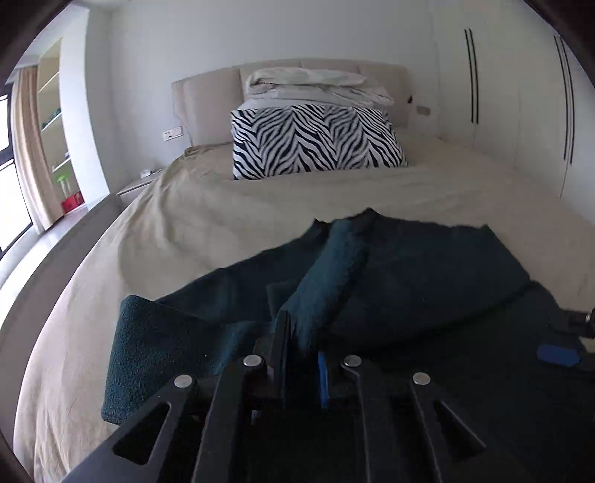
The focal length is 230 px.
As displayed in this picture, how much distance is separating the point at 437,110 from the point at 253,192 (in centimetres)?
219.6

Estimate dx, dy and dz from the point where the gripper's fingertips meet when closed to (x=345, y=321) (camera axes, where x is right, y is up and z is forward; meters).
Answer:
(0.048, -0.031, 0.086)

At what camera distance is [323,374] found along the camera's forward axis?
75 mm

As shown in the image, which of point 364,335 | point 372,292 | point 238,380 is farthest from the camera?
point 372,292

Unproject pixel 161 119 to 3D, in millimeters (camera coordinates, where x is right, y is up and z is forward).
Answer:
(-1143, 1145, 1396)

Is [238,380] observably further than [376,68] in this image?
No

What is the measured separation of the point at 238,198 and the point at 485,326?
544 mm

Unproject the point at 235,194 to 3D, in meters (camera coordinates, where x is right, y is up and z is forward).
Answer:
(-0.159, 0.157, 0.557)

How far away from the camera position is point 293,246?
0.327m

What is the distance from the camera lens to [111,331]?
0.715ft

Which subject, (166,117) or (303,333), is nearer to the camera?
(303,333)

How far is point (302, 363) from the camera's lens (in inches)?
3.99

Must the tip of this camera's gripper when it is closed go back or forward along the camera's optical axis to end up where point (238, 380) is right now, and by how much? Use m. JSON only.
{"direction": "back", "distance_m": 0.064}

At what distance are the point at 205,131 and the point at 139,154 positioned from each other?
2.477 ft

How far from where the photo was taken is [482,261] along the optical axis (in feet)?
0.823

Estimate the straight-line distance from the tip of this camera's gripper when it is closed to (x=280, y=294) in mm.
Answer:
116

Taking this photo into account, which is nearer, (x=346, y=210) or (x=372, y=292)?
(x=372, y=292)

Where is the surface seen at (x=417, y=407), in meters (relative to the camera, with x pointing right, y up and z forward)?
(0.037, -0.047, 0.051)

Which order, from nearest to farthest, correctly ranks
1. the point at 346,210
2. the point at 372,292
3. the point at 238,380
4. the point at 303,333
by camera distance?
the point at 238,380 → the point at 303,333 → the point at 372,292 → the point at 346,210

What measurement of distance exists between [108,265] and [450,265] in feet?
1.947

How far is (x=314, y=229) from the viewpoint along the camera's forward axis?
1.149 feet

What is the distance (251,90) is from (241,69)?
84.1 cm

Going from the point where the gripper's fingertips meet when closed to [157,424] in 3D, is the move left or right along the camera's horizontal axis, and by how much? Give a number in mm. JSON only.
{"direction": "left", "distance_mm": 45}

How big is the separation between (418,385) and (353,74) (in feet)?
3.358

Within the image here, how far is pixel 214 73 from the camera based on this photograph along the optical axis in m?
1.171

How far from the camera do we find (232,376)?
6.8 cm

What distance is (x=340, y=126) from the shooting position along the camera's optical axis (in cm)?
65.2
